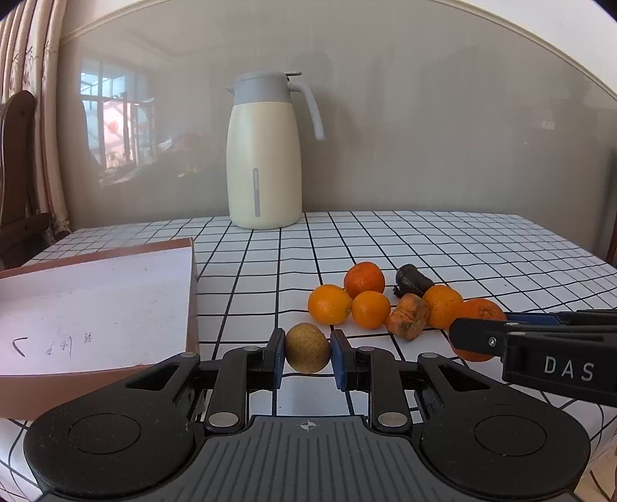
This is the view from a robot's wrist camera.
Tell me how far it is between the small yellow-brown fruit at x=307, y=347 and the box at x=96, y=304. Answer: About 26 centimeters.
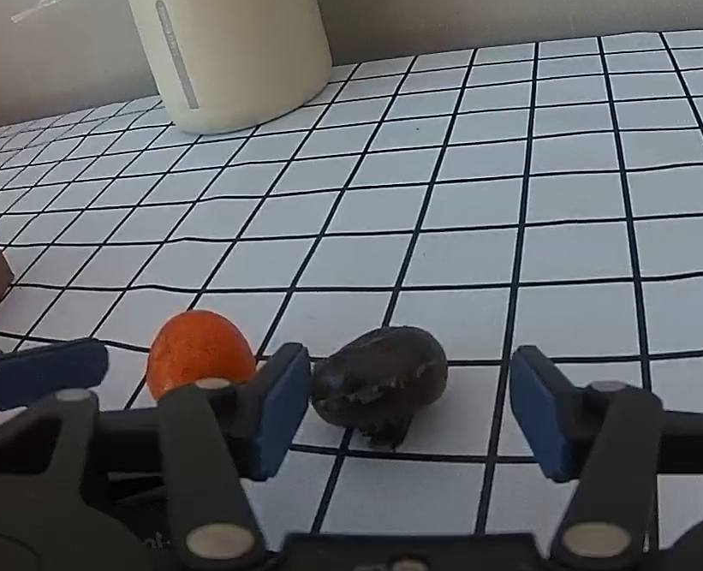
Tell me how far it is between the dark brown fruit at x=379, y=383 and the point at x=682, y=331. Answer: About 10 centimeters.
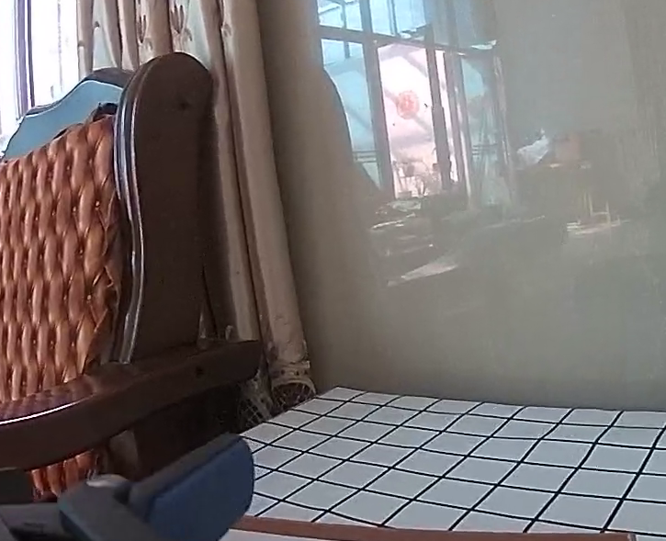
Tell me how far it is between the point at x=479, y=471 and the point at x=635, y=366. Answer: About 19 centimeters.
